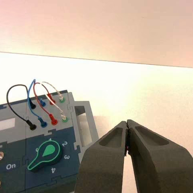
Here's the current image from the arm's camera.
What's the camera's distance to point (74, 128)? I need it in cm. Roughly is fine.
37 centimeters.
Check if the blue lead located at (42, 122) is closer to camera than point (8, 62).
Yes.
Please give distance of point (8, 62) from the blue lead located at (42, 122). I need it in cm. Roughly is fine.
39 centimeters.
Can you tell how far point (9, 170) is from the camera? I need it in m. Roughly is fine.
0.33 meters.
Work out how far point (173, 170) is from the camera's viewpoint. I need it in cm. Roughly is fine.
7 centimeters.
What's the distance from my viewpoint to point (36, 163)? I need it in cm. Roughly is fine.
31 centimeters.
